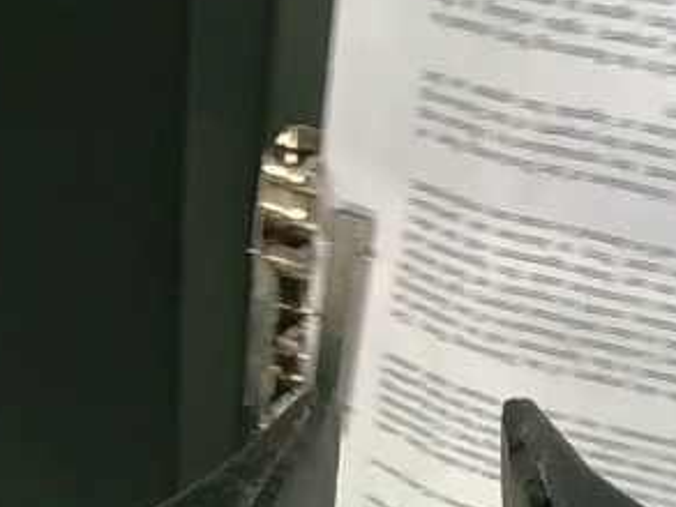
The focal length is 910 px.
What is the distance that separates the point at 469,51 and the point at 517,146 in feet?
0.075

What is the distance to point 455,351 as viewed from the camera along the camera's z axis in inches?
8.82

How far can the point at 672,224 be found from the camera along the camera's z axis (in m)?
0.189

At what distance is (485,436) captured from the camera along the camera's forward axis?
9.02 inches

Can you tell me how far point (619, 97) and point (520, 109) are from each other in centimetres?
2.2

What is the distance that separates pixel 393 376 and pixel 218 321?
0.275 ft

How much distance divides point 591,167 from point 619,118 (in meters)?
0.012

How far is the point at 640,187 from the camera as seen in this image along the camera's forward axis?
0.189m

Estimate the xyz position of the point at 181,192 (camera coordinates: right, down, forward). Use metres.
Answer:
(-0.025, -0.010, 0.151)

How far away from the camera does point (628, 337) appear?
0.665 feet

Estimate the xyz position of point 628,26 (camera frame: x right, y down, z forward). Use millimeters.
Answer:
(59, -46, 179)

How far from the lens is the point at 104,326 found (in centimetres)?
15.9

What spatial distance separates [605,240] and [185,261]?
95mm

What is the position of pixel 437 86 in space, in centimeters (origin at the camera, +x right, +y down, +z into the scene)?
(2.2, -3.7, 20.2)

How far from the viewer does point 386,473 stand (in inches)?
9.84

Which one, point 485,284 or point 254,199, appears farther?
point 485,284

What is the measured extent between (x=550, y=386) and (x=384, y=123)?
0.075 metres

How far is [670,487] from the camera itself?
21.1 cm

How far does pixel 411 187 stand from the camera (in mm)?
213
